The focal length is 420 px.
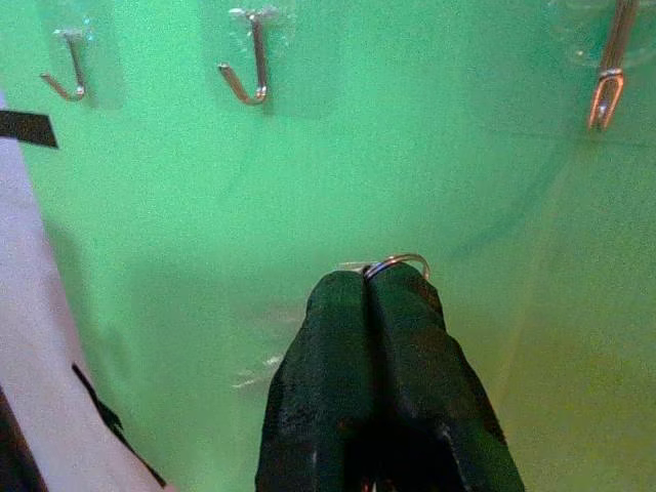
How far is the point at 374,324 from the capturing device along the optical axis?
76 millimetres

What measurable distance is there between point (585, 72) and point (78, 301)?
0.297 m

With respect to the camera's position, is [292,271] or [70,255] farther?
[70,255]

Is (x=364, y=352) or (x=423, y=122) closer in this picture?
(x=364, y=352)

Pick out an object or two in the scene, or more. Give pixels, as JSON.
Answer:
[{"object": "thin metal key ring", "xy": [399, 264]}]

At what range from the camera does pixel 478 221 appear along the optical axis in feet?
0.355

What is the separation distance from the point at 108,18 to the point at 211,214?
0.271ft

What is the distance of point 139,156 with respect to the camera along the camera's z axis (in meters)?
0.178

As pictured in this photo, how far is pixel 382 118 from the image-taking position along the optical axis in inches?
4.43

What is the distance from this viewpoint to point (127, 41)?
0.155 metres

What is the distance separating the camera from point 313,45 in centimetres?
11.5

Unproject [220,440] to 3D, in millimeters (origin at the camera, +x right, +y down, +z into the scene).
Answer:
(-60, 111, 230)

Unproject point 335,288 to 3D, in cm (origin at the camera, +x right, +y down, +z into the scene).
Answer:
(0.2, 1.0, 8.4)

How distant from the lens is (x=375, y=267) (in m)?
0.097

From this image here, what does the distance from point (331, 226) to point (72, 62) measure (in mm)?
139

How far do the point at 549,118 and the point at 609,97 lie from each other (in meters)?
0.011

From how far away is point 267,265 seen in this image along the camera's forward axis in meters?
0.159

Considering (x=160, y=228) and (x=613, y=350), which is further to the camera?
(x=160, y=228)
